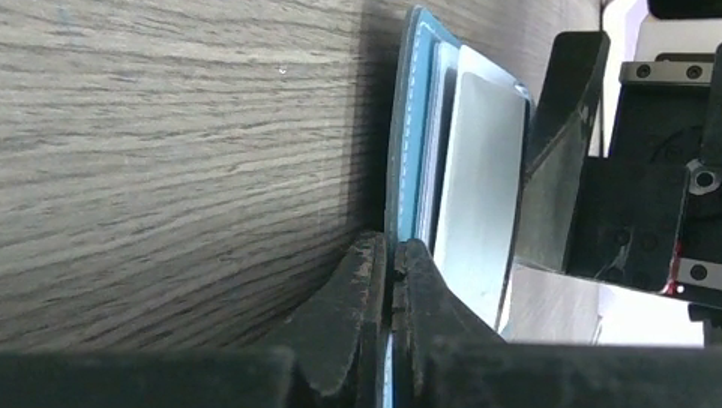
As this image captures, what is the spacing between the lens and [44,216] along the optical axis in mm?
78

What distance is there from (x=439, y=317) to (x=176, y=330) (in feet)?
0.131

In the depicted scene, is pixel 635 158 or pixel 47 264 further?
pixel 635 158

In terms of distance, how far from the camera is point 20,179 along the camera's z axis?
75 mm

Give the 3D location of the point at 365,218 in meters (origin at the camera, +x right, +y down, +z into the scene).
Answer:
(0.001, 0.003, 0.158)

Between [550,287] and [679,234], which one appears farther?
[550,287]

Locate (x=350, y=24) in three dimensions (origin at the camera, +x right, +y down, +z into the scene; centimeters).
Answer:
(-0.2, -4.0, 14.3)

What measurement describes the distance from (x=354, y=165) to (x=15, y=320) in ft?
0.285

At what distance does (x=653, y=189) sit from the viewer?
0.240 metres

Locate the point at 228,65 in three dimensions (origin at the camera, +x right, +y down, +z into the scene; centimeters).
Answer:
(-2.1, -2.3, 10.6)

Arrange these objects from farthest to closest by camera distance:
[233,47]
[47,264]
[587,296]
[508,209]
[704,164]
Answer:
[587,296]
[704,164]
[508,209]
[233,47]
[47,264]

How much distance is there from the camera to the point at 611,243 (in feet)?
0.805

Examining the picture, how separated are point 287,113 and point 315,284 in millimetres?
38

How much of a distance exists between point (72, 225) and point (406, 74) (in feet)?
0.280

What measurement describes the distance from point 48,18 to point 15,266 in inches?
1.12

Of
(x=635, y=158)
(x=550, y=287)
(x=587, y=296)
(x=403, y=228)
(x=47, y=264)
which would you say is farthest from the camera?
(x=587, y=296)

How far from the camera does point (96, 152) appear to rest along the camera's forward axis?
0.084m

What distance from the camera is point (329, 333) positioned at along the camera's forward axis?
0.289ft

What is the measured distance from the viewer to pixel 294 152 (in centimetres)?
12.7

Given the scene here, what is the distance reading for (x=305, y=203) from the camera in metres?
0.132

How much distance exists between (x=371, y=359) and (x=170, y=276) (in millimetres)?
33

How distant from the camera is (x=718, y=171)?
0.774 ft
